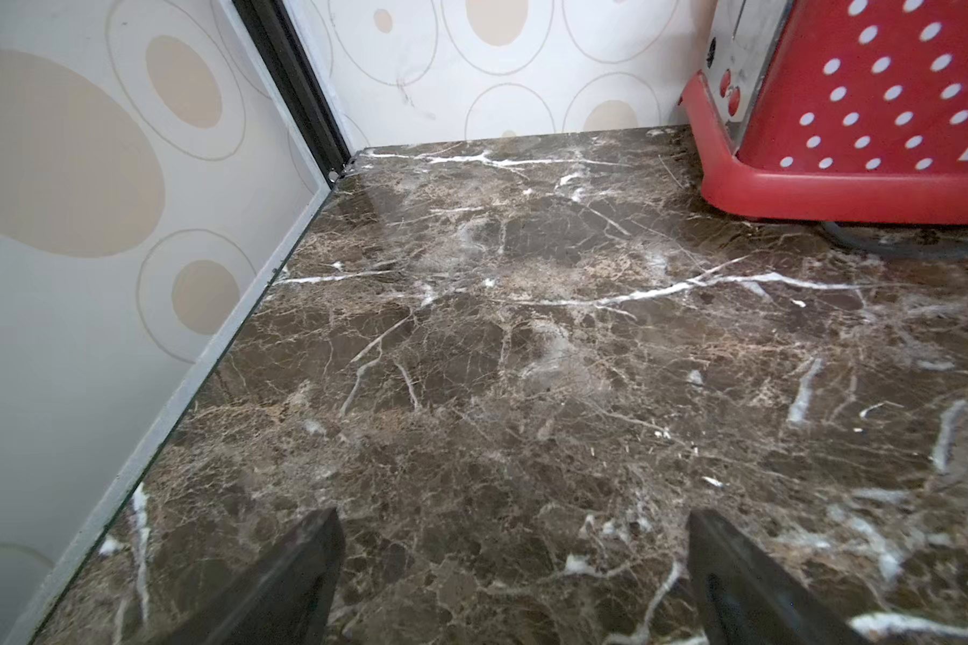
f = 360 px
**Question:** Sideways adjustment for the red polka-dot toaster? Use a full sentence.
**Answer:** The left/right gap between the gripper fingers and the red polka-dot toaster measures 18.4 cm right.

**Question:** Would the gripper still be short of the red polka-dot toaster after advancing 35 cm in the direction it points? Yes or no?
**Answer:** No.

